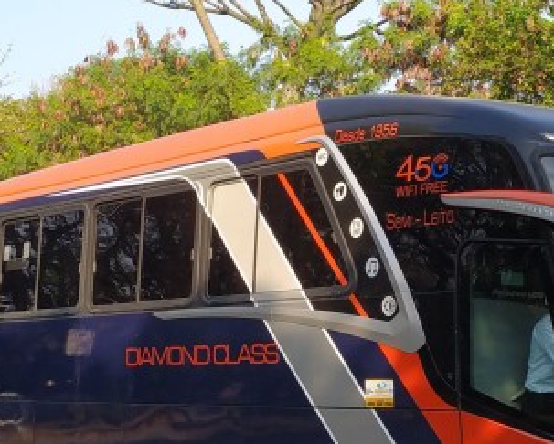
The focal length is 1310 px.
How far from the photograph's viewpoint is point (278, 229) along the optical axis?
29.8 feet

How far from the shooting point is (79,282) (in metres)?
10.9

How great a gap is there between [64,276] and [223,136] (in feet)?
7.19

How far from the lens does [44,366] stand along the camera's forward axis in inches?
440

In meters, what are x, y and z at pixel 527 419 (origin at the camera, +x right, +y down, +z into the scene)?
(1.41, 1.11, 7.28)

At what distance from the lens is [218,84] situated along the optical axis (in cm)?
2220

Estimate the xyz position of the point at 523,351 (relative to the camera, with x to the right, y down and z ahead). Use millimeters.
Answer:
(1407, 738, 7398)

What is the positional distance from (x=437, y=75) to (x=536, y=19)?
10.7ft

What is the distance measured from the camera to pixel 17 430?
37.7 ft

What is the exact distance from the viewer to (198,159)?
9.96 meters

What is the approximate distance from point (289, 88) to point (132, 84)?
2742 millimetres

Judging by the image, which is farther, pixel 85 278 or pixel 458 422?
pixel 85 278

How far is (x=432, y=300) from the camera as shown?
7.87m

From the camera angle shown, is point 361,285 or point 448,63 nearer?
point 361,285

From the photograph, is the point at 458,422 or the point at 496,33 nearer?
the point at 458,422

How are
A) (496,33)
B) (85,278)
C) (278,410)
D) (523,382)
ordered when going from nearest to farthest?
(523,382), (278,410), (85,278), (496,33)

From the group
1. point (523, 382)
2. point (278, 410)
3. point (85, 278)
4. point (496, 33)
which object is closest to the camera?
point (523, 382)

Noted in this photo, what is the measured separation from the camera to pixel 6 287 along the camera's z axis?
1190 centimetres

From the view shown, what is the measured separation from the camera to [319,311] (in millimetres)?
8601

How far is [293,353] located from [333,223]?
0.93 metres

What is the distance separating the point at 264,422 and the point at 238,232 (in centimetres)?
138

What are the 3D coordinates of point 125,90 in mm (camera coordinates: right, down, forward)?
(-2586, -2239, 22717)

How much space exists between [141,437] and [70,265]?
1807 mm
